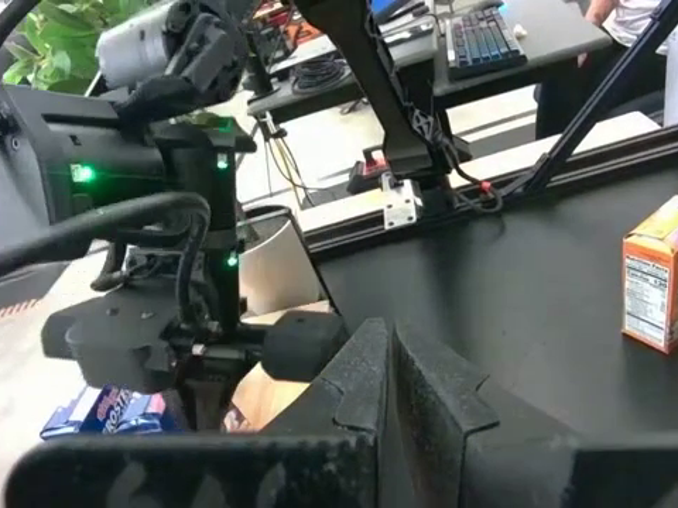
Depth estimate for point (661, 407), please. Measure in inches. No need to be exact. 15 in
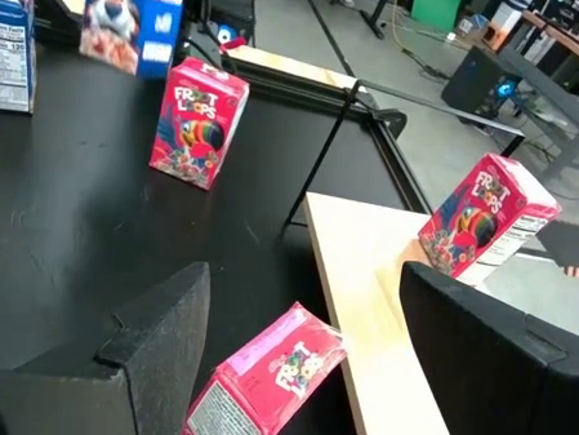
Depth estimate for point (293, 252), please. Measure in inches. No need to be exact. 18 in
